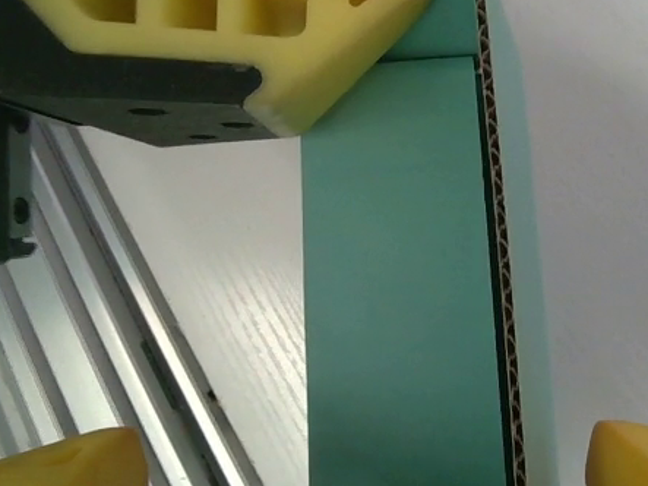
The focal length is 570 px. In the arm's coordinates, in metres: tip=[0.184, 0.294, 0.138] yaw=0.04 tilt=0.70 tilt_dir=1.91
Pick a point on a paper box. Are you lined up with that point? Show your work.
Paper box: pixel (385, 324)
Where the gripper would land if lowered straight down: (364, 451)
Error right in the image: about 0.006 m
Error up in the image: about 0.021 m
Image right, in the arm's axes = (cos(yaw), sin(yaw)) = (cos(0.04), sin(0.04)) = (0.999, 0.040)
Image up, in the arm's axes = (-sin(yaw), cos(yaw)) = (-0.040, 0.999)
Move = error right * image right + error up * image up = 0.006 * (0.999, 0.040) + 0.021 * (-0.040, 0.999) = (0.005, 0.021) m
New position = tip + move = (0.184, 0.294) + (0.005, 0.021) = (0.189, 0.315) m
Distance to move = sqrt(0.005^2 + 0.021^2) = 0.022 m
Lined up (within 0.02 m)? 0.022 >= 0.02, so no
